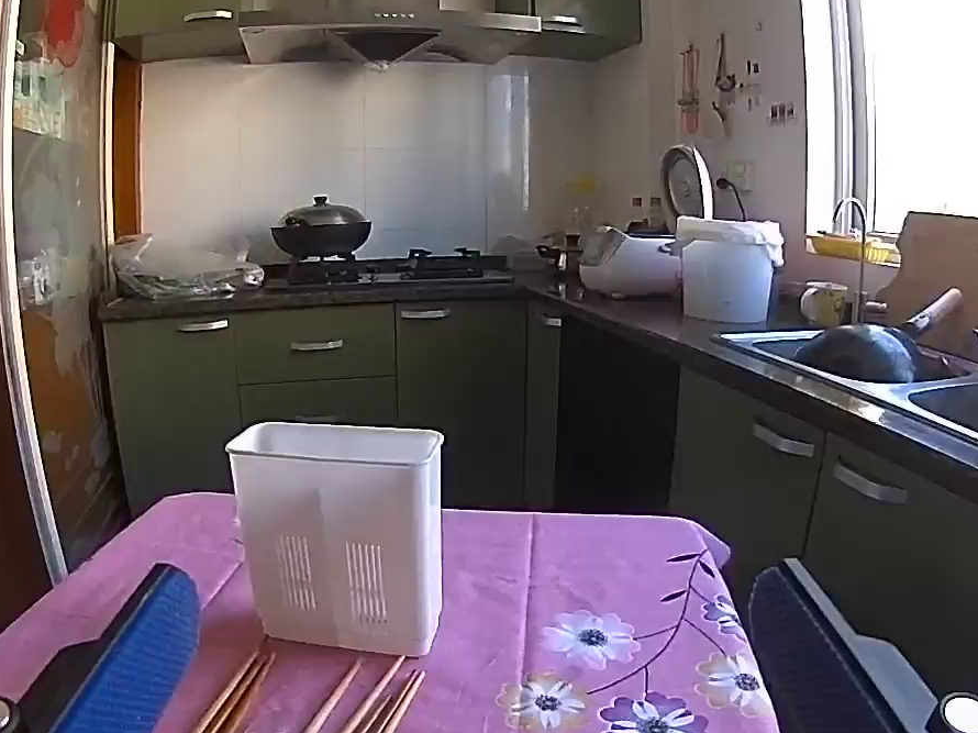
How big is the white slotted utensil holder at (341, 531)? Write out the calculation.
True size ≈ 16.4 cm
Edge pixels: (334, 425), (334, 646)
Size in pixels = 646 − 425 = 221 px
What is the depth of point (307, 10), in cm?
174.6
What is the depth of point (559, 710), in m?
0.405
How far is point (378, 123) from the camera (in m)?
2.300
